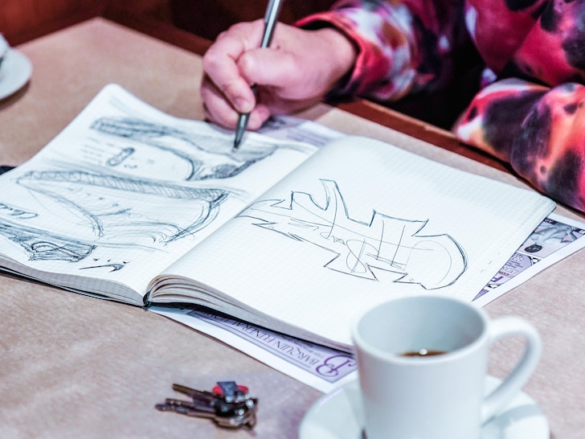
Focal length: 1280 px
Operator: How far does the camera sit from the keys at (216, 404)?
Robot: about 0.744 m
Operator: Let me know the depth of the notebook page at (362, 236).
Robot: about 0.864 m
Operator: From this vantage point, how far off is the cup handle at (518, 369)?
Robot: about 0.687 m
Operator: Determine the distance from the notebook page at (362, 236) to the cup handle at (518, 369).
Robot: about 0.205 m
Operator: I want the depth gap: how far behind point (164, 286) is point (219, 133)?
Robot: about 0.223 m
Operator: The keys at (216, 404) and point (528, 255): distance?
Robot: about 0.246 m
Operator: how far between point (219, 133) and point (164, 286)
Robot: about 0.250 m
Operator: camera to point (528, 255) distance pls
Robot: about 0.865 m
